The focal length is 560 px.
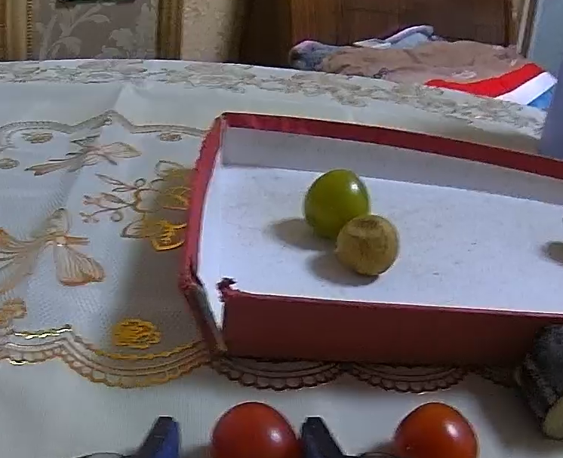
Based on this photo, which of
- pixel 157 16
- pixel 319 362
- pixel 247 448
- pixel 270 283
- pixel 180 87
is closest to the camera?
pixel 247 448

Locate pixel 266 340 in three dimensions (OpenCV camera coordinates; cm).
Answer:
(-0.5, 3.8, 19.0)

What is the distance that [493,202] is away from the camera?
1.197 ft

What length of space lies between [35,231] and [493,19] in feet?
7.987

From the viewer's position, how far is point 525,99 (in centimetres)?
154.1

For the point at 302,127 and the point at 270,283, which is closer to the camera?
the point at 270,283

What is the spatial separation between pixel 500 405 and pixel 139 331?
0.462ft

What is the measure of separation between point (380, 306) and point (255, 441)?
0.065 metres

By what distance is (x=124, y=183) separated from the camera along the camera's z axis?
1.042 feet

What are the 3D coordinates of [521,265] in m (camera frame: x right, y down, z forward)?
(0.134, 0.017, 0.295)

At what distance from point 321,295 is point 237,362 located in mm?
58

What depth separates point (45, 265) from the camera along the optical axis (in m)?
0.229

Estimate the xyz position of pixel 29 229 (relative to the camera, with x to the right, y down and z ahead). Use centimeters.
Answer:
(-12.5, -0.2, 26.4)

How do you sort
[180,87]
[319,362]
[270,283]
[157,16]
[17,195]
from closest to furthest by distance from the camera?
[319,362] → [270,283] → [17,195] → [180,87] → [157,16]

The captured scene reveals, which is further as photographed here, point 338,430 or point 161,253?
point 161,253

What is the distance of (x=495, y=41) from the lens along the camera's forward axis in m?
2.279

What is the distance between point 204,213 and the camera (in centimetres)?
25.6

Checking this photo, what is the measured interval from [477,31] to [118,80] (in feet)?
6.384

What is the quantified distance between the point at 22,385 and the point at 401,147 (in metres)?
0.275

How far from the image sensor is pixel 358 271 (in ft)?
0.847

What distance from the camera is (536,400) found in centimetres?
18.5

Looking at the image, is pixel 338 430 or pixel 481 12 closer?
pixel 338 430

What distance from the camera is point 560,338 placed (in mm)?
189
